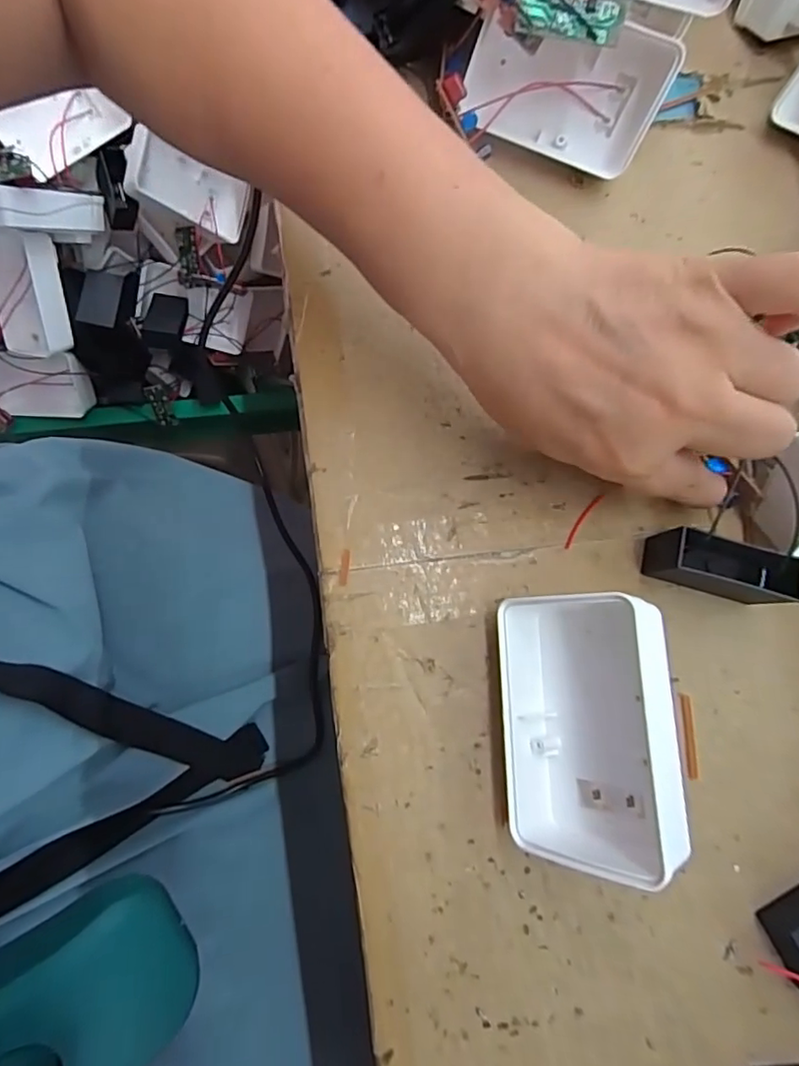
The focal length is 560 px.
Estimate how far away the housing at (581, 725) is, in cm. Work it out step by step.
Edge pixels: (585, 593), (603, 879)
Actual size ≈ 10.4 cm
Size in the image = sqrt((603 - 585)^2 + (879 - 593)^2) = 287 px
Depth = focal length * actual size / size in the image = 560 * 10.4 / 287 = 20.3 cm
